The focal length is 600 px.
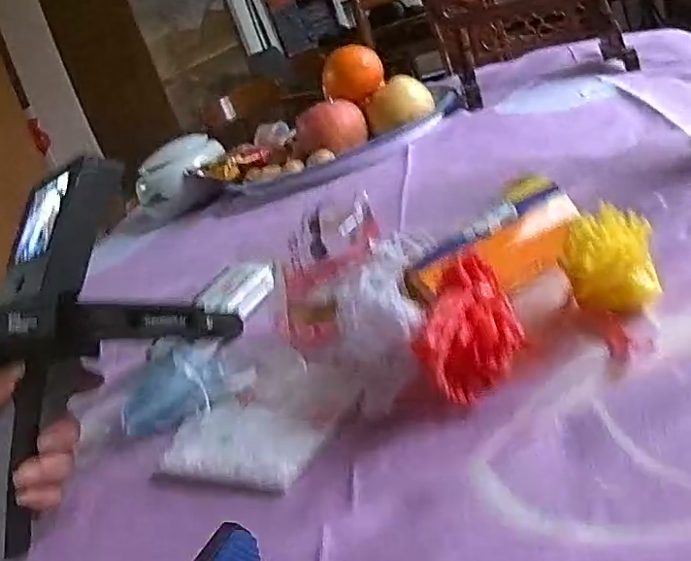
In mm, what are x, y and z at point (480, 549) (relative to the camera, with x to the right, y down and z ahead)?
(41, 87, 175)

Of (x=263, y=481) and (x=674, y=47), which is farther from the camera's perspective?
(x=674, y=47)

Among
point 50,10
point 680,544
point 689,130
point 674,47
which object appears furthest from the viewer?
point 50,10

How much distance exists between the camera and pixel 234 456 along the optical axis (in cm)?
27.8

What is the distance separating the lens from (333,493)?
234mm

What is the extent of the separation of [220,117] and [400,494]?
229.3cm

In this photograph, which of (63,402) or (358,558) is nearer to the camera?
(358,558)

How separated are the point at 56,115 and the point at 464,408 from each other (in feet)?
9.560

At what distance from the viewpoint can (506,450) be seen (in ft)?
0.696

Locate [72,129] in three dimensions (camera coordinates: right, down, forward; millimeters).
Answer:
(-1351, -746, 2626)

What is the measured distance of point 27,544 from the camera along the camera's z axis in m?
0.271

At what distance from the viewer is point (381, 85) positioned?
0.691 m

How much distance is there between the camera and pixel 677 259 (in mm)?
275

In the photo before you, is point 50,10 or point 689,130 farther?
point 50,10

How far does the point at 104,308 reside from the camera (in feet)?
0.965

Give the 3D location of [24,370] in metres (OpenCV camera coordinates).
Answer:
(-0.172, 0.039, 0.281)

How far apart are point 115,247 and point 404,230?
21.44 inches

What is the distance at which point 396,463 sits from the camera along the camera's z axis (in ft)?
0.764

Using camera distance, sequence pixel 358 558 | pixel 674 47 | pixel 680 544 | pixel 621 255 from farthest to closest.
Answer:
1. pixel 674 47
2. pixel 621 255
3. pixel 358 558
4. pixel 680 544

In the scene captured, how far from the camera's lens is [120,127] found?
2.607 m

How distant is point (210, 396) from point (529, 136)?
1.247 ft

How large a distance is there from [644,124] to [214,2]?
3.422 m

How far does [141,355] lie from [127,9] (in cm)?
243.8
